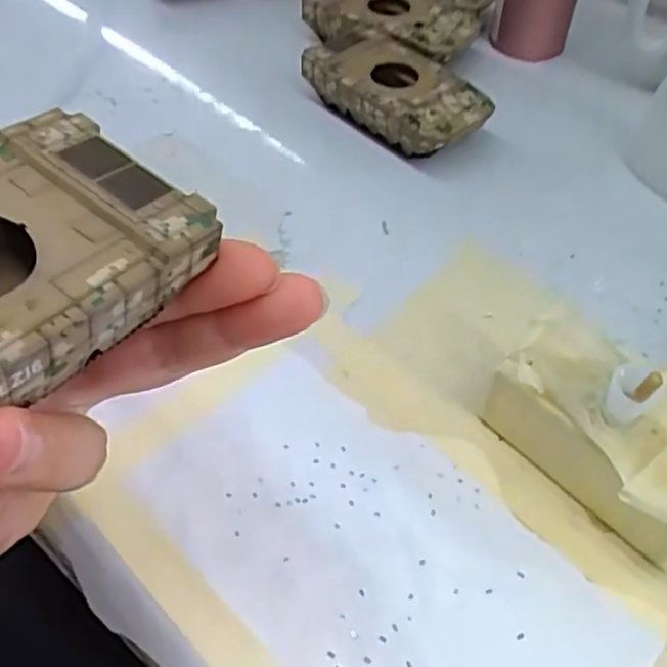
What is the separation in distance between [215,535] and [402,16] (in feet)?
1.005

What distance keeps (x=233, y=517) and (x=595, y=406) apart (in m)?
0.122

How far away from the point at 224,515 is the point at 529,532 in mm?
100

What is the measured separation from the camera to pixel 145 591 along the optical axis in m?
0.216

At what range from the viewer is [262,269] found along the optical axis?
158mm

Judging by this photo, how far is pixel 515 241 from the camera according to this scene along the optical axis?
0.313 meters

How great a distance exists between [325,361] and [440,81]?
171 millimetres

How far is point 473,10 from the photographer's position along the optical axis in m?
0.411

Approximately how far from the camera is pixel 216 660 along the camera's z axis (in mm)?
202

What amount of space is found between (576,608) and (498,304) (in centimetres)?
12.2

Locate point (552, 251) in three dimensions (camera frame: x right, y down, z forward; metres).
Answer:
(0.096, -0.036, 0.309)

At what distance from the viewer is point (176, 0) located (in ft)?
1.491

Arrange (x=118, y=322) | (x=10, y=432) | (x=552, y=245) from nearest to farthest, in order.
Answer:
(x=10, y=432), (x=118, y=322), (x=552, y=245)

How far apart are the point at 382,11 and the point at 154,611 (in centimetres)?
34.4

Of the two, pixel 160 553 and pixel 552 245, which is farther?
pixel 552 245

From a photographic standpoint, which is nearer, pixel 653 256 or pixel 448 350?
pixel 448 350

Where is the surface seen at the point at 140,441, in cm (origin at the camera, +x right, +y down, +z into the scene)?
(-6.8, 3.8, 25.0)

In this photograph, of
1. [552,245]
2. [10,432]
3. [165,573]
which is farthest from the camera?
[552,245]

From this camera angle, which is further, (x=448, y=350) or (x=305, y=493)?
(x=448, y=350)

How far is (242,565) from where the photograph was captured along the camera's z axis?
222 mm

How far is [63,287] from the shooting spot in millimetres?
130

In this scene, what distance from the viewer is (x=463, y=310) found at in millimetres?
289

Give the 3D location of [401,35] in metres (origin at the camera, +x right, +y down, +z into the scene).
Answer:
(0.037, -0.163, 0.386)
